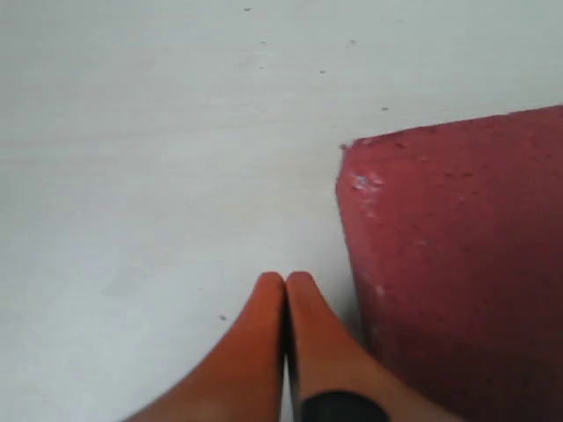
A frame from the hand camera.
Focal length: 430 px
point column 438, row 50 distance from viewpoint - 0.201 meters
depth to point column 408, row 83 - 0.195 meters
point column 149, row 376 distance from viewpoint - 0.157 meters
